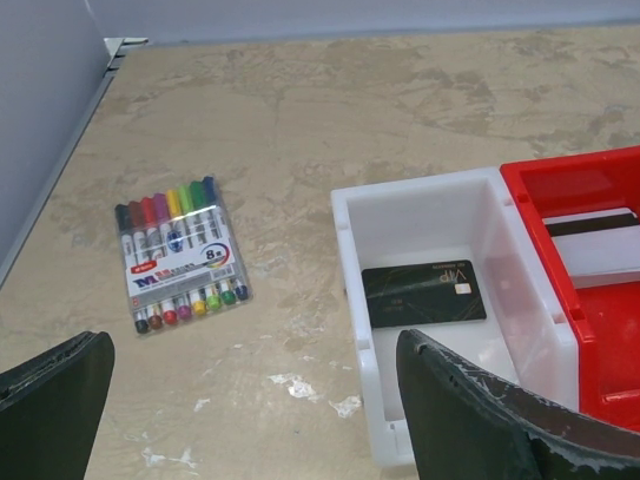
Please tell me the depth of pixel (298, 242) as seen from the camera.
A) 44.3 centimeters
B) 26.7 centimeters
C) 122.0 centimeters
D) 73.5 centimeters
A)
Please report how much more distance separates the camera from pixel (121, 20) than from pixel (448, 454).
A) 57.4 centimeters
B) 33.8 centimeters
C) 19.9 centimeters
A)
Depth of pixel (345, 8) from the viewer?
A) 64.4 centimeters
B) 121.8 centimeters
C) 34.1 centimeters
A)
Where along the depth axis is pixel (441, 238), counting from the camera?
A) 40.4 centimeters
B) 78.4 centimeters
A)
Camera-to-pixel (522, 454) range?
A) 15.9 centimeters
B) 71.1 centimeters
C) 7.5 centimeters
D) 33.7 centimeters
C)
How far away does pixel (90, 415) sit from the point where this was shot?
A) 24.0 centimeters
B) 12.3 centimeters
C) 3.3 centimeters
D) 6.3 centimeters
B)
